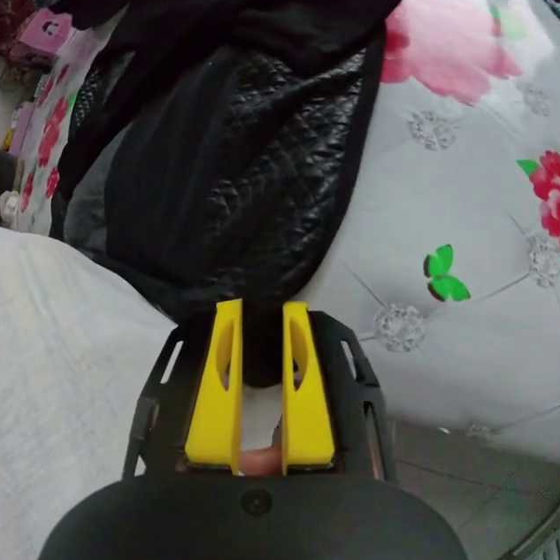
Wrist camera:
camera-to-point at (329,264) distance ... 0.22 m
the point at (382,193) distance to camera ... 0.20 m
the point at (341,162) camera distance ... 0.20 m
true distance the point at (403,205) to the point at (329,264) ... 0.08 m
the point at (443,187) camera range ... 0.18 m
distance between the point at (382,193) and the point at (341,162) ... 0.04 m
